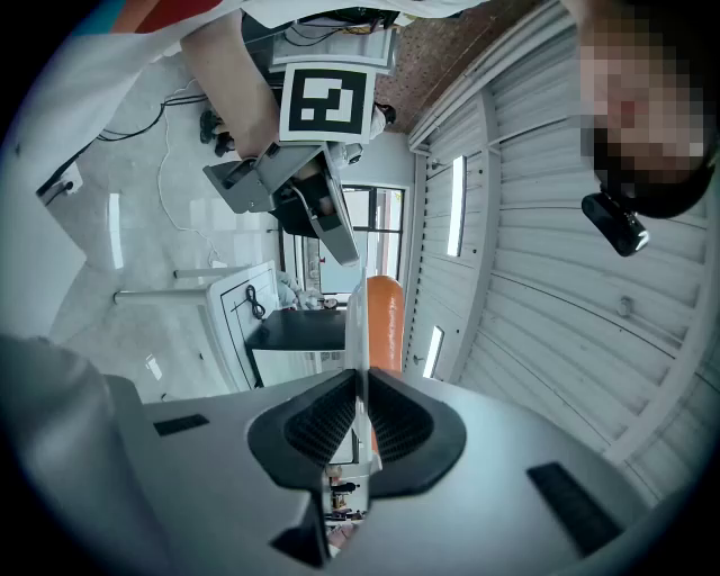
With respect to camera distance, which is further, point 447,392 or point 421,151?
point 421,151

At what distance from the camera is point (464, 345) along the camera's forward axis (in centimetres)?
198.2

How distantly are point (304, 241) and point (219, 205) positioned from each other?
80.42 inches

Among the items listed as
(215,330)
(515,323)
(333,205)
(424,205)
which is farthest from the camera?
(424,205)

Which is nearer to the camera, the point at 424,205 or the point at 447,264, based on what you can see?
the point at 447,264

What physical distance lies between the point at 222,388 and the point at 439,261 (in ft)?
10.370

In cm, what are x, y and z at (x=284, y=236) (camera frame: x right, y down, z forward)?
(-151.0, -97.4, 308.5)

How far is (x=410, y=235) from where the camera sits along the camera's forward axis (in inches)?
139.88

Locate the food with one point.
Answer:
[385,320]

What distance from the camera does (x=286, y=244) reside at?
313.3 cm

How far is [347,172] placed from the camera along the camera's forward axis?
307.1 centimetres

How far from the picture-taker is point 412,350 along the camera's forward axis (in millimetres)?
3996

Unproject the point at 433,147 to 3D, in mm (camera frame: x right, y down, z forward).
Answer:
(1411, -2709, 2624)

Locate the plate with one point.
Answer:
(356,327)

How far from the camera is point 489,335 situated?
1.698 meters

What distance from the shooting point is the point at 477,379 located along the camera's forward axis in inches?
71.40

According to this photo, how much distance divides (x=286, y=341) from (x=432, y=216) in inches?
130.11

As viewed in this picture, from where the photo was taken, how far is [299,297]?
2.523 meters

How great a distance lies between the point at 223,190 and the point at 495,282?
2254 millimetres
